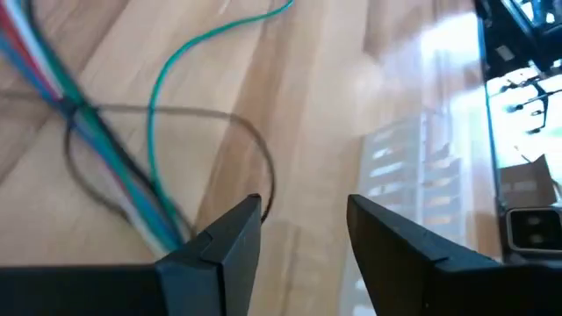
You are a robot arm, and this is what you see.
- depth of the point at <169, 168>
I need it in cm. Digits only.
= 13.3
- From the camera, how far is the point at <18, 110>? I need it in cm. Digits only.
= 10.7
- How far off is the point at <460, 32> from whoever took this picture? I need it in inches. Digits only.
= 15.6
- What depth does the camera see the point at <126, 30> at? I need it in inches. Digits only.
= 5.4
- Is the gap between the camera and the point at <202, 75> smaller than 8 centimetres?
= No
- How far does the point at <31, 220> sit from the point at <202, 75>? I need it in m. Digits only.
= 0.098
